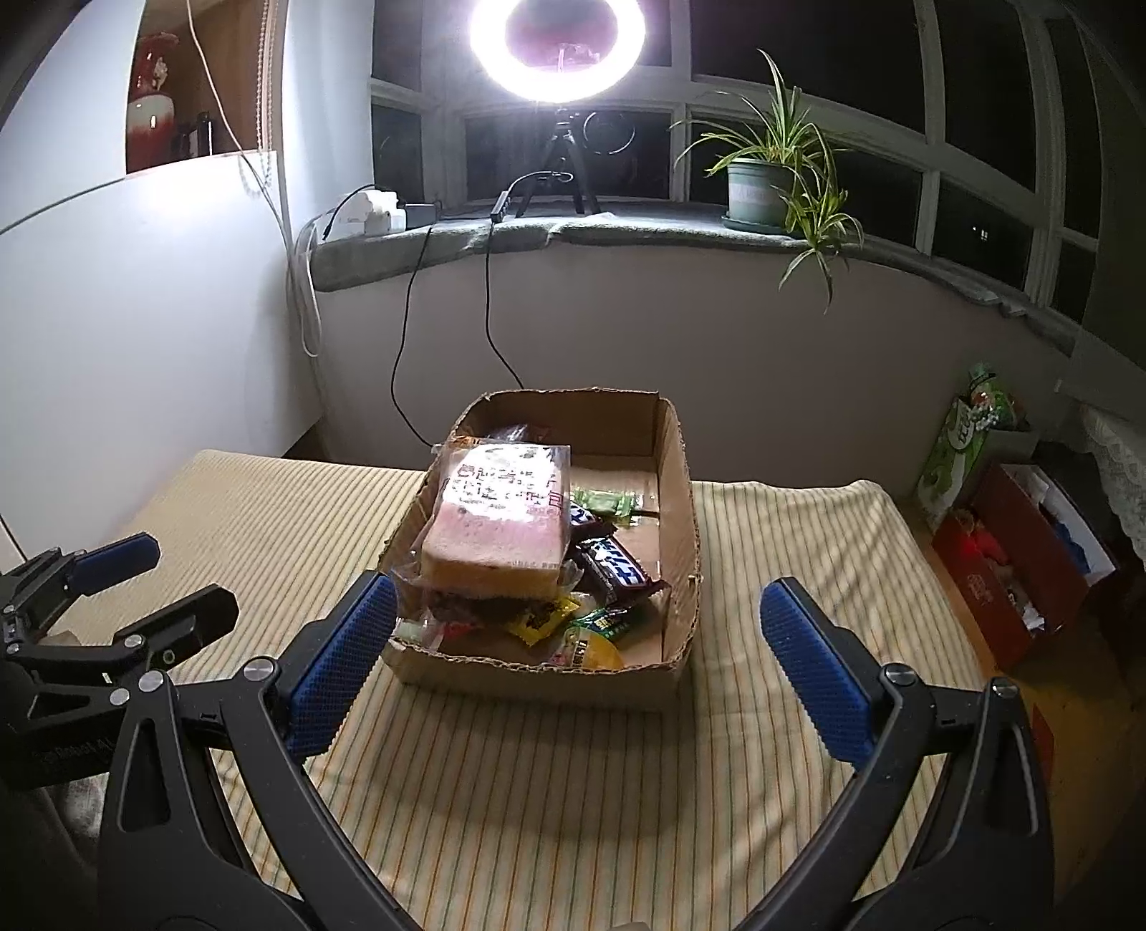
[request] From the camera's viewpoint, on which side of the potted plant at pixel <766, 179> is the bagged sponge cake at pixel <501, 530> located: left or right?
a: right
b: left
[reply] b
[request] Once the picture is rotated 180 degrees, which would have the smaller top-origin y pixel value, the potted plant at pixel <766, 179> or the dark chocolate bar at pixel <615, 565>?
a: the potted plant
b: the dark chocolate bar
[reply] b
